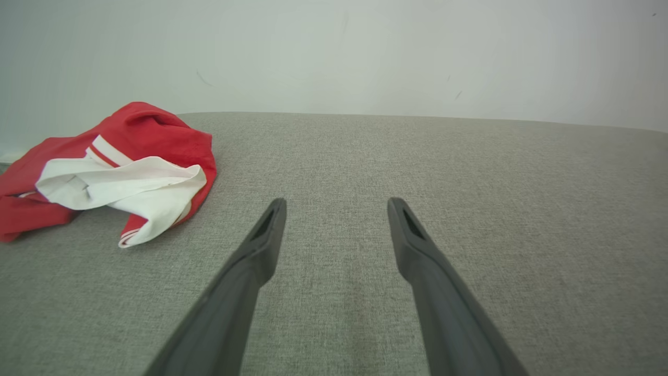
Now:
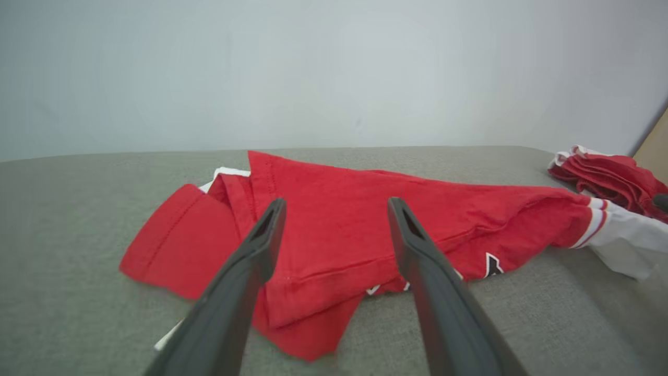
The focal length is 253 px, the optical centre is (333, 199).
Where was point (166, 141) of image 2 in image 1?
[284, 106]
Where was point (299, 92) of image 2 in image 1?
[404, 61]
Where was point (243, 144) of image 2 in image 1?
[346, 112]
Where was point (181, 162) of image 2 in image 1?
[307, 117]
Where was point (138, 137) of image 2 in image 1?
[263, 101]
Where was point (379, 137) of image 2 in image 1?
[481, 110]
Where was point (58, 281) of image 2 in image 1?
[241, 182]
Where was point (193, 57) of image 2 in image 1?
[315, 30]
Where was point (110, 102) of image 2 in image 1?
[246, 70]
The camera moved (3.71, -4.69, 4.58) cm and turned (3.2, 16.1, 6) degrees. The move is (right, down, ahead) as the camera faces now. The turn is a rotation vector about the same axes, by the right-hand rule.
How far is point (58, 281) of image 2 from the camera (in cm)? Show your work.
Same point in image 1: (241, 182)
Lens distortion: too large to triangulate
Depth ~ 15.8 cm
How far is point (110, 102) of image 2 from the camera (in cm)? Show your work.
Same point in image 1: (246, 70)
Lens distortion: too large to triangulate
Depth ~ 41.7 cm
